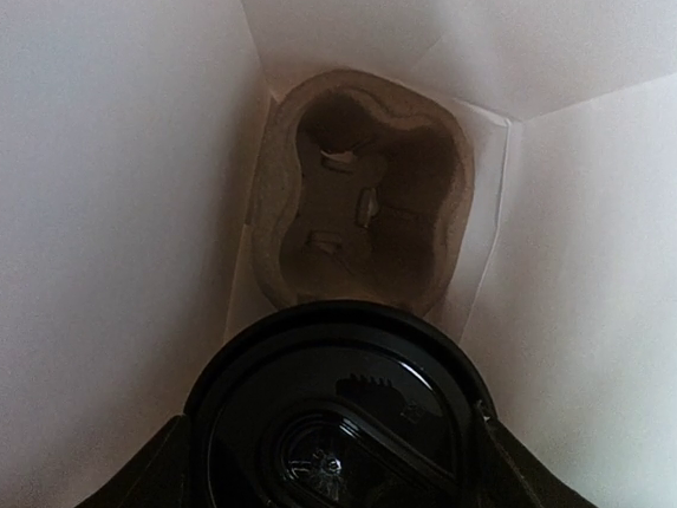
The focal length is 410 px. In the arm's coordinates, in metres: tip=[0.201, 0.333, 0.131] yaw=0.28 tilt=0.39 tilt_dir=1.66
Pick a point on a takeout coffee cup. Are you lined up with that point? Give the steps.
Takeout coffee cup: at (338, 425)
Going straight down, the gripper lands at: (327, 439)
Error right in the picture ≈ 0.002 m
Error up in the picture ≈ 0.011 m
Picture right, in the arm's axes = (cos(yaw), sin(yaw)) = (cos(0.28), sin(0.28)) = (0.961, 0.276)
Picture up, in the arm's axes = (-sin(yaw), cos(yaw)) = (-0.276, 0.961)
Move = error right * picture right + error up * picture up = 0.002 * (0.961, 0.276) + 0.011 * (-0.276, 0.961) = (-0.001, 0.011) m
New position = tip + move = (0.201, 0.333) + (-0.001, 0.011) = (0.200, 0.344) m
Length of the move = sqrt((-0.001)^2 + 0.011^2) = 0.011 m
Lined up (within 0.02 m)? 0.011 < 0.02, so yes
